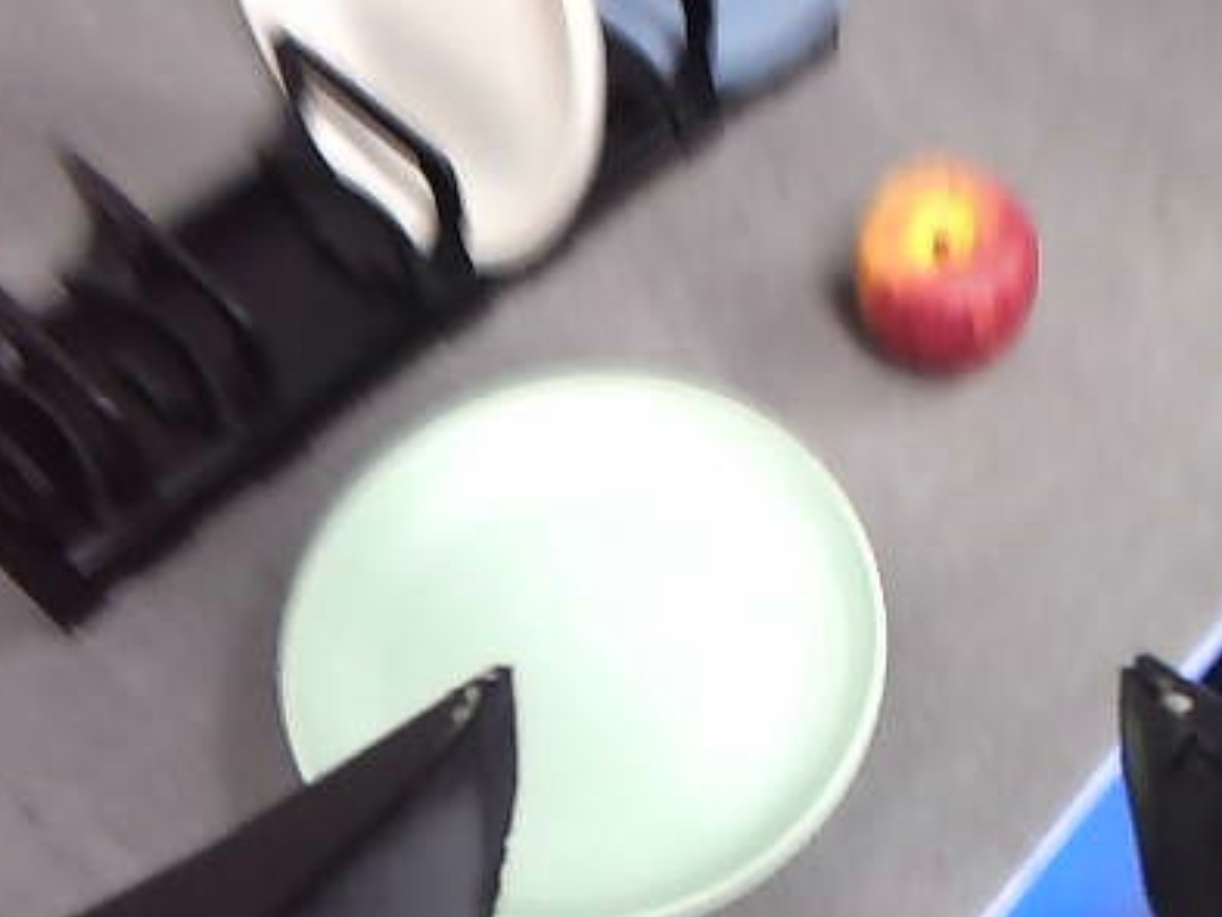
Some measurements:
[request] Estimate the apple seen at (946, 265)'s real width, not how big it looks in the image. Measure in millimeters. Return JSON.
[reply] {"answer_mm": 71}
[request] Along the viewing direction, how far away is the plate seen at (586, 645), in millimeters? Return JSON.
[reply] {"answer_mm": 497}
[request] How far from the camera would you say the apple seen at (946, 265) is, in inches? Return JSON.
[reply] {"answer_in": 20.7}
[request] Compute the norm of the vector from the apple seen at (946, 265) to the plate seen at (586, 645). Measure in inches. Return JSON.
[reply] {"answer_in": 7.5}
